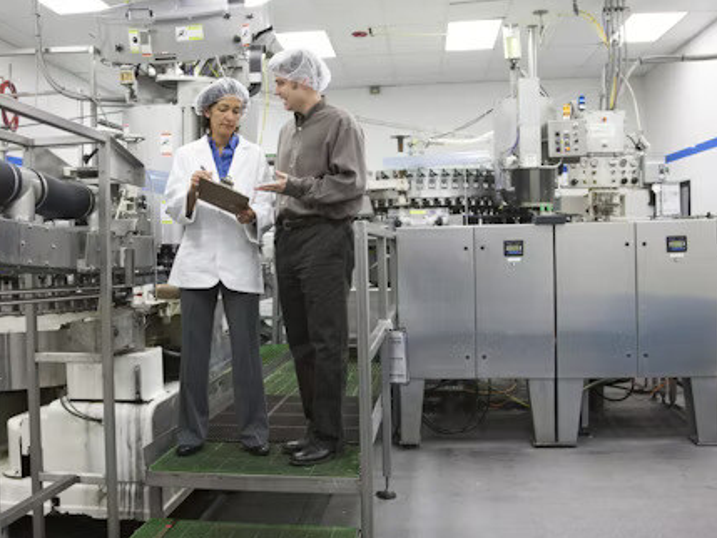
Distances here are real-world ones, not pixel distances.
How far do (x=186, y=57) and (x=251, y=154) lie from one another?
1794mm

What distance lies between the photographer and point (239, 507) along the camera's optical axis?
2933mm

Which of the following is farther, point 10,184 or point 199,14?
point 199,14

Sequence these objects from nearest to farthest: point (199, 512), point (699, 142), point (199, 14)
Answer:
1. point (199, 512)
2. point (199, 14)
3. point (699, 142)

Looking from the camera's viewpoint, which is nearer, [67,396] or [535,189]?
[67,396]

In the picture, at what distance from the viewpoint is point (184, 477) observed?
7.17 ft

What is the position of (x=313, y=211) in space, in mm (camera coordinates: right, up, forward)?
(-153, 192, 2287)

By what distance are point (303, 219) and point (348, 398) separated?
1.06 m

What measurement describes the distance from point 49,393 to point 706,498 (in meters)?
2.85

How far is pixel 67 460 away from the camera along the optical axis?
8.01ft

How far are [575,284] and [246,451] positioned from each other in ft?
7.40

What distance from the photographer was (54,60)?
22.9 feet

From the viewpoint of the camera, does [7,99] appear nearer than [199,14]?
Yes

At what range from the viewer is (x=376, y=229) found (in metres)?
2.52

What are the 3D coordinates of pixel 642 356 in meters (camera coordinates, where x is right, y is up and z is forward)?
(1.53, -0.48, 3.94)

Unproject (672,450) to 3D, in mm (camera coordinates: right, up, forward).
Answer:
(1641, -956, 3845)

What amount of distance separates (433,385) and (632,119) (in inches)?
203

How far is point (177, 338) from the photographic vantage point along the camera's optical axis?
310cm

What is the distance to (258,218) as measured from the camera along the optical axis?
233 centimetres

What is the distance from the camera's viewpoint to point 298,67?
2.39 m

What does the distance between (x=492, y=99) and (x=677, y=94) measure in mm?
2154

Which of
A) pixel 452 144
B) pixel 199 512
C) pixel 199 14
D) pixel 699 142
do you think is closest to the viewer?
pixel 199 512

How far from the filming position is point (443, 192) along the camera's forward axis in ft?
14.5
